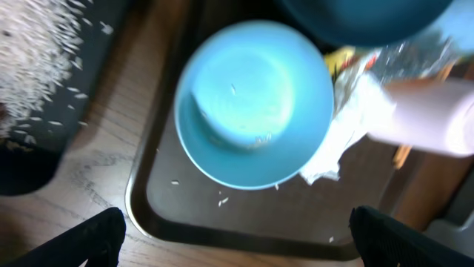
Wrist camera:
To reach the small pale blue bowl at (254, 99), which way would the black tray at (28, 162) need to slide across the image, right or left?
right
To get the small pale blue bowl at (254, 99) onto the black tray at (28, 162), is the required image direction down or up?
down
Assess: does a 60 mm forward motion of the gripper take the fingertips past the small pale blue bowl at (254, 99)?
no
